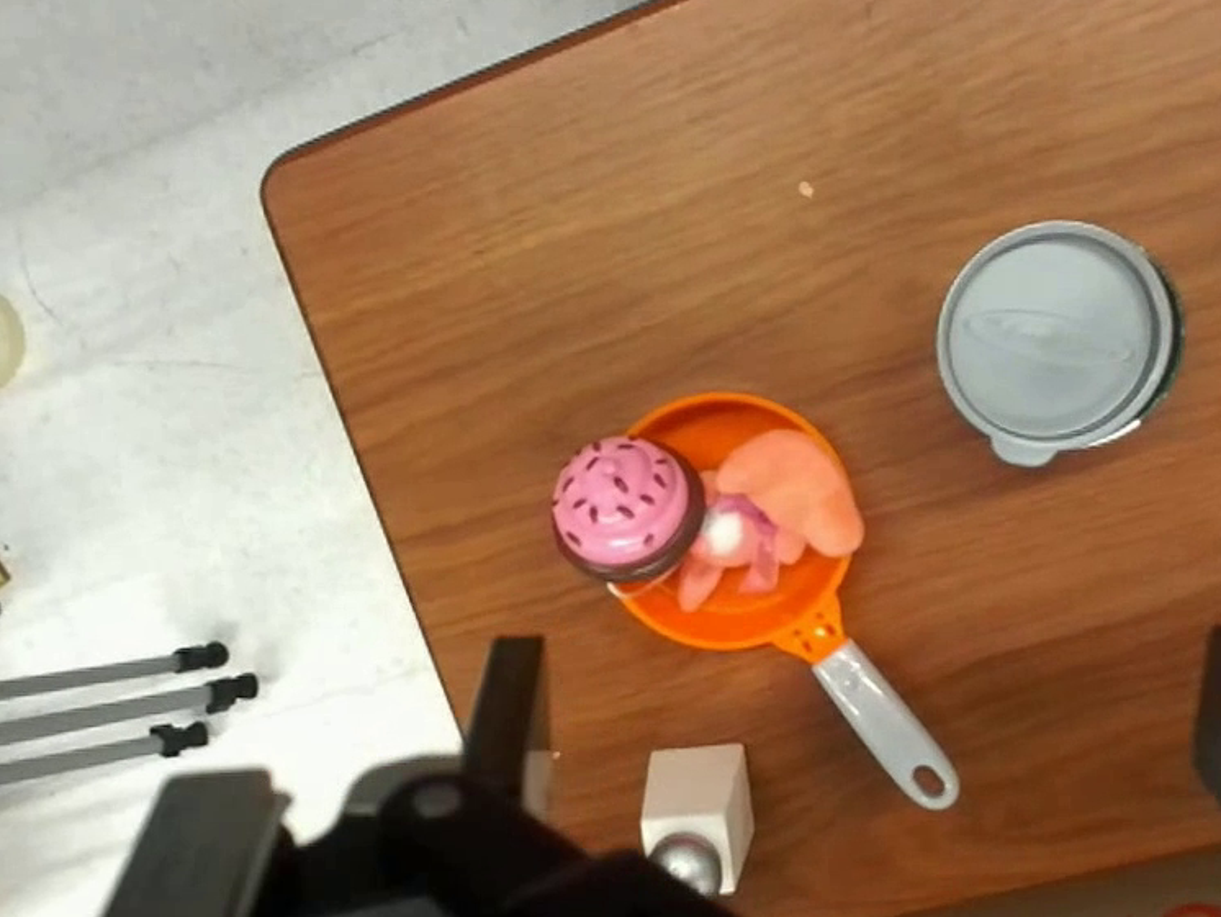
- please estimate depth for the orange pan
(A) 0.860 m
(B) 0.410 m
- B
- How far should the jaws open to grab the grey lid seen at (x=1061, y=331)?
(A) 0.067 m
(B) 0.095 m
(C) 0.047 m
(D) 0.033 m
- A
- Judging from the image, how far is the grey lid seen at (x=1061, y=331) from the orange pan seen at (x=784, y=618)?
(A) 0.129 m
(B) 0.218 m
(C) 0.366 m
(D) 0.077 m
- A
